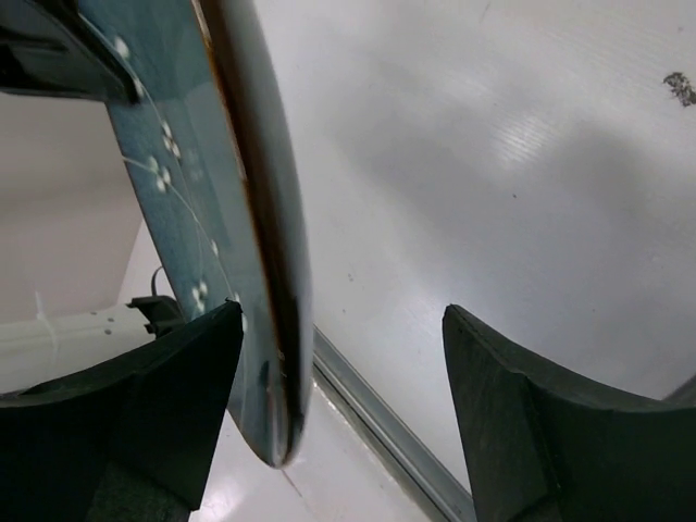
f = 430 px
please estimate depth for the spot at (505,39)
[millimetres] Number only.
375
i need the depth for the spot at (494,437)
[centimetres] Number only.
9.2
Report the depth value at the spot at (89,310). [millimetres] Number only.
801
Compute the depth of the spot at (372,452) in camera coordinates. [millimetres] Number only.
483
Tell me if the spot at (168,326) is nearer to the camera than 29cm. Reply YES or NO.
NO
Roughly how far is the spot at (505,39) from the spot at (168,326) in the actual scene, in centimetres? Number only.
45.5
